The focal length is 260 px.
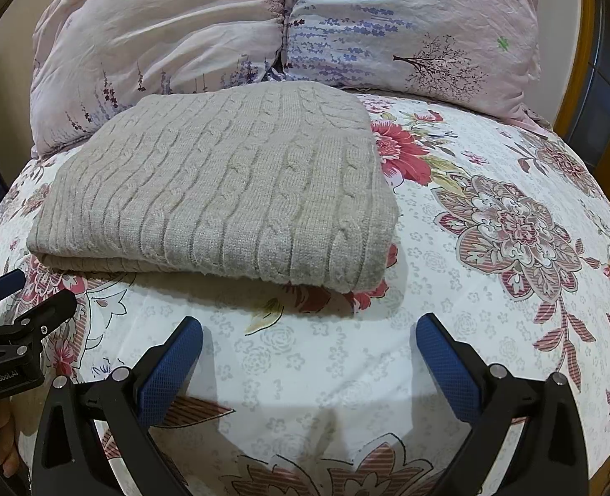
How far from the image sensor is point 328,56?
10.27 inches

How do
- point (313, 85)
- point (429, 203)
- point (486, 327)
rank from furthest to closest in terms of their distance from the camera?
point (313, 85) → point (429, 203) → point (486, 327)

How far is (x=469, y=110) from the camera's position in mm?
294

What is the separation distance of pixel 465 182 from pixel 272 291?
0.18 metres

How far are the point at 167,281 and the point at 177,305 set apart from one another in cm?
1.8

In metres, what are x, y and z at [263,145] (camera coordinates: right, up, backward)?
(-0.022, 0.054, -0.128)

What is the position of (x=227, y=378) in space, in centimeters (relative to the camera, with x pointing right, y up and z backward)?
(-3.4, -5.6, -9.7)

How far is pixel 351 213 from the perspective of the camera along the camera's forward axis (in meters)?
0.09

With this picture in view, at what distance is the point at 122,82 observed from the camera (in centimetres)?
22.6

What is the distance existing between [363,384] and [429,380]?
31 mm

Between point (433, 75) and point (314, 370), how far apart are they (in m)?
0.37

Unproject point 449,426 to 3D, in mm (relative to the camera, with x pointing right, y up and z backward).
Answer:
(62, -78, -78)

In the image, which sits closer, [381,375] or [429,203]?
[381,375]

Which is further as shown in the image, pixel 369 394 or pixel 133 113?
pixel 133 113

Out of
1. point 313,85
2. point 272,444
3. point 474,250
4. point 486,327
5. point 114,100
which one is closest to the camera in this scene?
point 272,444

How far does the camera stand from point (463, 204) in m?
0.16

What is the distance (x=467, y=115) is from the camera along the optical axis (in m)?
0.28

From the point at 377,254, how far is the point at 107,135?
0.716 feet

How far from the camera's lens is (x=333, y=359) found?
0.10 meters

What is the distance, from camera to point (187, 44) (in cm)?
21.9

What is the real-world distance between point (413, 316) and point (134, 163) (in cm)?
17.3

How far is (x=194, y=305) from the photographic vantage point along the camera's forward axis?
0.12 m

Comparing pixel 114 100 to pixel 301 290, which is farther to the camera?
pixel 114 100
